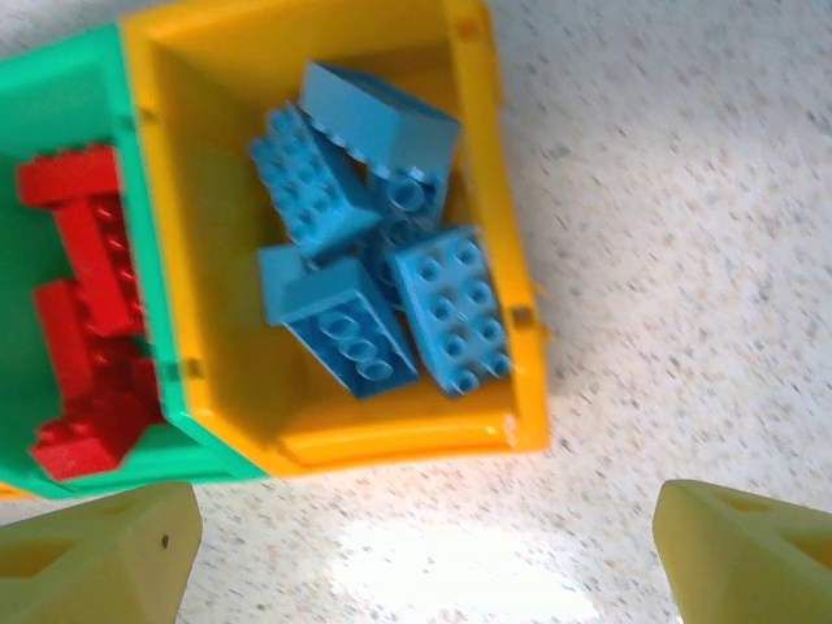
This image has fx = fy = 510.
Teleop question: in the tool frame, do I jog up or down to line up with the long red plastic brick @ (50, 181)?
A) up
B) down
A

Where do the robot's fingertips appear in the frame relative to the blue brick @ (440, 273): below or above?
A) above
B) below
B

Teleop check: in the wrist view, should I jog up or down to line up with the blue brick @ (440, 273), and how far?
up 0.003 metres

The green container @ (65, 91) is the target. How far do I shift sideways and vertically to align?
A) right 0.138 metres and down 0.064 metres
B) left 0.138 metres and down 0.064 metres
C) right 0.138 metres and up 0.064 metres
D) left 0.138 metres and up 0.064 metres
D

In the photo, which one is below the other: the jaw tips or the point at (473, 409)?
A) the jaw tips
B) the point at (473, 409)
A

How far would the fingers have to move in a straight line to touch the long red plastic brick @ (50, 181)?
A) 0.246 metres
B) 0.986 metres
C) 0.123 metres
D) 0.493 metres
A

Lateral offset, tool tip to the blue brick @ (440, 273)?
right 0.006 metres

